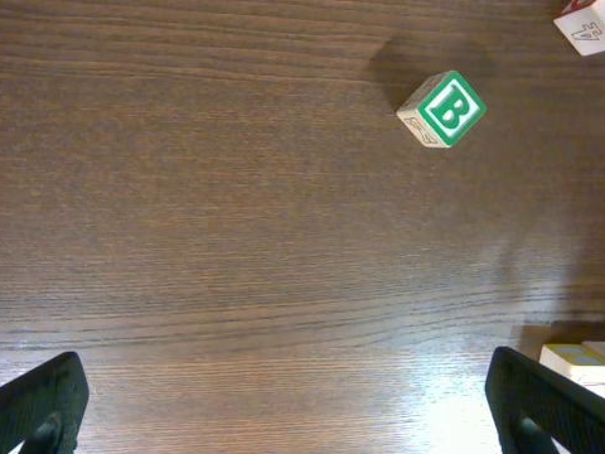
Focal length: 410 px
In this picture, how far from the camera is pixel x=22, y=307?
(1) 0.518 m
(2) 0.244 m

(2) 0.244 m

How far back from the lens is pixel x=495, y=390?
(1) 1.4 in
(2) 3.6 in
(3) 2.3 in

(2) 3.6 in

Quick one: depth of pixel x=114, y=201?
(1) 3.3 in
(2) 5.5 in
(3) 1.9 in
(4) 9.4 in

(4) 9.4 in

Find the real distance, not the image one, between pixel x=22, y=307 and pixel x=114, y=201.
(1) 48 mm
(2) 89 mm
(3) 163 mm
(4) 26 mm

(2) 89 mm

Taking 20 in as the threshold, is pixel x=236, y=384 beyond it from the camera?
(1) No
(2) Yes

(1) No

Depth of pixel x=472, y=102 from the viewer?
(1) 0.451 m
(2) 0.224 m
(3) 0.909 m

(2) 0.224 m

